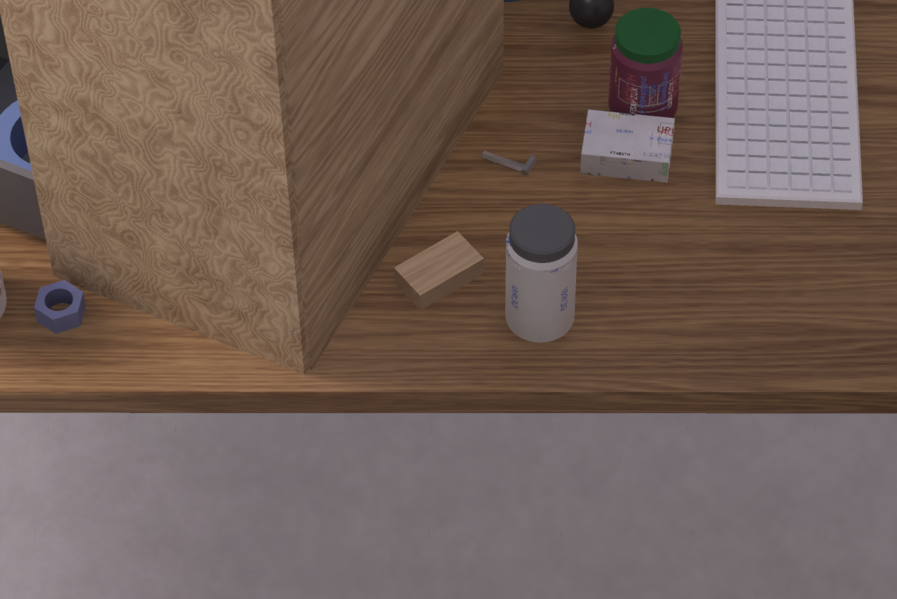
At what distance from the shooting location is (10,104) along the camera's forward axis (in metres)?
2.461

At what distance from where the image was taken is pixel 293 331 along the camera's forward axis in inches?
88.38

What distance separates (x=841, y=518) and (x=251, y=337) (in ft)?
4.114

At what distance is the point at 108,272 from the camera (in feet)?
7.578

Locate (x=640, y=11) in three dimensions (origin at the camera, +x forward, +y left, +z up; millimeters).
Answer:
(2407, -172, 259)

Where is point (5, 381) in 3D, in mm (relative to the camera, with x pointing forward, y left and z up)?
(2287, 378, -70)

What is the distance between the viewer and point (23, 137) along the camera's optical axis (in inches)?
94.78

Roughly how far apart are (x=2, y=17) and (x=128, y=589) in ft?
4.281

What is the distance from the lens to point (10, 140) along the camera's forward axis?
237.5 cm

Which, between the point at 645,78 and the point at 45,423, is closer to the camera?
the point at 645,78

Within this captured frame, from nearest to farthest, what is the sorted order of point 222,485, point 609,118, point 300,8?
point 300,8 → point 609,118 → point 222,485

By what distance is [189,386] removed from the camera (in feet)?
7.487

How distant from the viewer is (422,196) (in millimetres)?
2407

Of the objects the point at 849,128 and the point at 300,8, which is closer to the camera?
the point at 300,8

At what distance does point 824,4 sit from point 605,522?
0.979 metres

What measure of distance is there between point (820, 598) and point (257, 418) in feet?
2.457

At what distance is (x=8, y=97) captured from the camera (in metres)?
2.467
